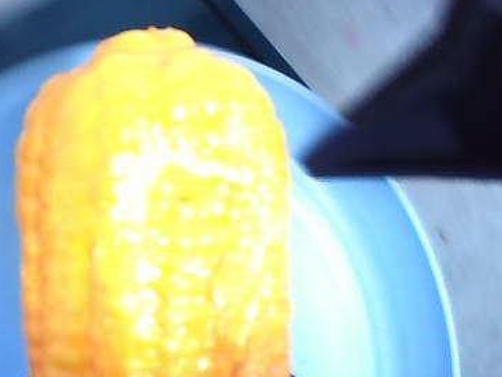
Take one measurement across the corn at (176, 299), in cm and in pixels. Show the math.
Real size ≈ 3.9 cm
Opposite edges: (24, 299), (288, 299)
Apparent size = 288 − 24 = 264 px
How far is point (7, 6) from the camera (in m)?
0.343
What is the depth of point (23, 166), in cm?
9.3
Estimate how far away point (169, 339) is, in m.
0.082
